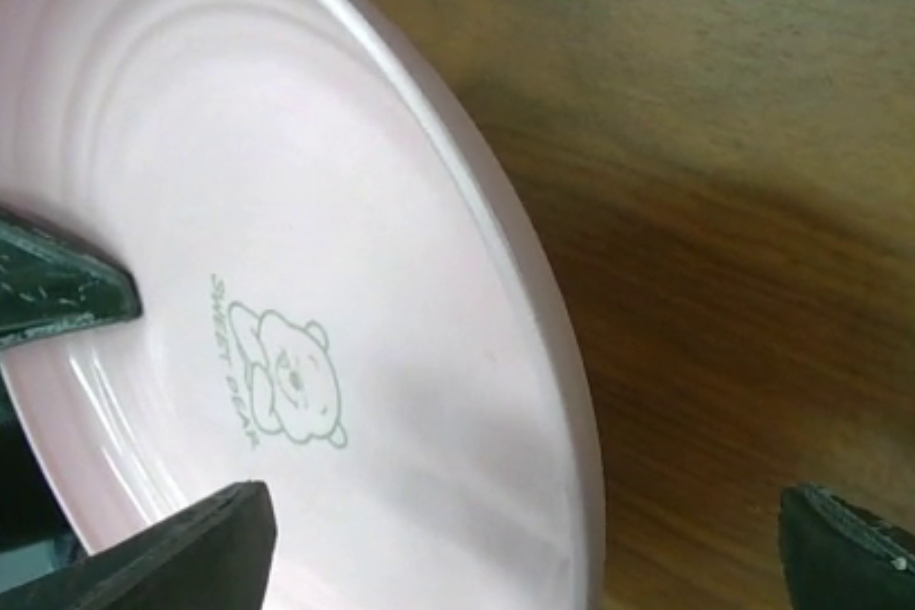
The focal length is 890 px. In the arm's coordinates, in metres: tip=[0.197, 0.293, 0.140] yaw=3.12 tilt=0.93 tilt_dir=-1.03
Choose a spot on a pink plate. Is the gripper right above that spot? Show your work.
Pink plate: at (180, 95)
Spot straight below the gripper: (536, 496)
Error right in the picture ~ -0.087 m
Error up in the picture ~ 0.076 m
Picture right, in the arm's axes = (cos(yaw), sin(yaw)) = (cos(3.12), sin(3.12)) = (-1.000, 0.022)
Picture up, in the arm's axes = (-sin(yaw), cos(yaw)) = (-0.022, -1.000)
Move = error right * picture right + error up * picture up = -0.087 * (-1.000, 0.022) + 0.076 * (-0.022, -1.000) = (0.085, -0.078) m
Goal = tip + move = (0.197, 0.293) + (0.085, -0.078) = (0.282, 0.215) m
Length of the move = sqrt(0.085**2 + (-0.078)**2) = 0.115 m
Lined up (within 0.02 m)? 0.115 >= 0.02, so no
